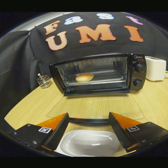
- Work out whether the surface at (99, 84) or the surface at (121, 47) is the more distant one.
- The surface at (121, 47)
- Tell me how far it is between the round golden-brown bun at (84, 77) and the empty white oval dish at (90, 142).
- 0.302 metres
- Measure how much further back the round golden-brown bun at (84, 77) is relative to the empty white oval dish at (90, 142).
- 0.219 metres
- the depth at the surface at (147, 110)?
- 0.184 metres
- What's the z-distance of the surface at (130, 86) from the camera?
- 0.261 metres
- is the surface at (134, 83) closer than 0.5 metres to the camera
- Yep
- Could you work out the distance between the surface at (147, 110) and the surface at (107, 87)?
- 0.199 metres
